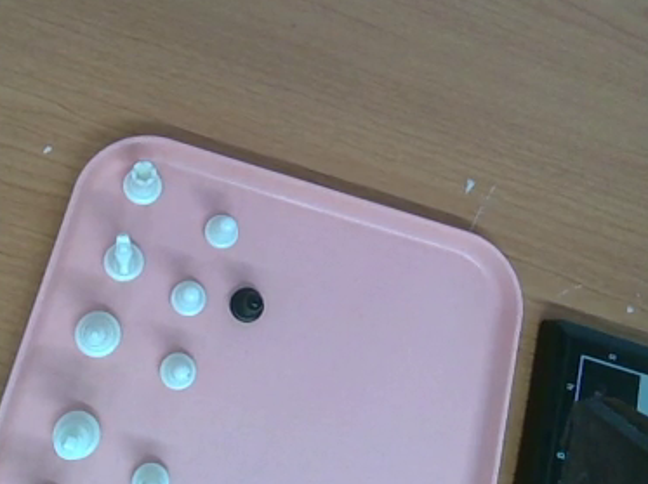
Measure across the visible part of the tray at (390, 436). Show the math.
Real span ≈ 22.1 cm
Edges: (15, 367), (501, 442)
Apparent span = √((501 − 15)² + (442 − 367)²) = 492 px
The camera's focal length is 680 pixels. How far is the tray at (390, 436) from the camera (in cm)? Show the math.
Distance from the camera = focal length × real span ÷ apparent span = 680 × 22.1 ÷ 492 = 30.5 cm
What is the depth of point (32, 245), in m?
0.306
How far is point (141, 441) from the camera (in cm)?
29.3
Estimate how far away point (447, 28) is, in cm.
37.1
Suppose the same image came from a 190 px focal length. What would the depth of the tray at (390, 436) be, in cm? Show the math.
Distance from the camera = focal length × real span ÷ apparent span = 190 × 22.1 ÷ 492 = 8.5 cm
